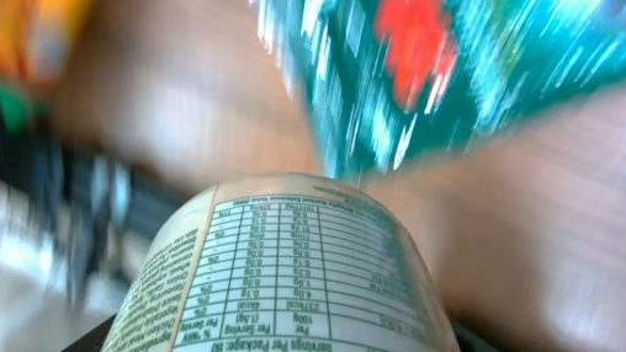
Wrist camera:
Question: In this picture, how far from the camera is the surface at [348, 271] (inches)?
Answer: It's 2.7 in away.

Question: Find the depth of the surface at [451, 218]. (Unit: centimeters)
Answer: The surface at [451, 218] sits about 28.1 cm away.

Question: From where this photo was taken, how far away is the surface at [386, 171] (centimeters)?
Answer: Estimated at 27.1 cm.

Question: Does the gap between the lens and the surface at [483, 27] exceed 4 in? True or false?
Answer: true

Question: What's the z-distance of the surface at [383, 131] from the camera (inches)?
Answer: Close to 9.9 in.

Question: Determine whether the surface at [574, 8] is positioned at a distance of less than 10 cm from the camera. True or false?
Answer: false

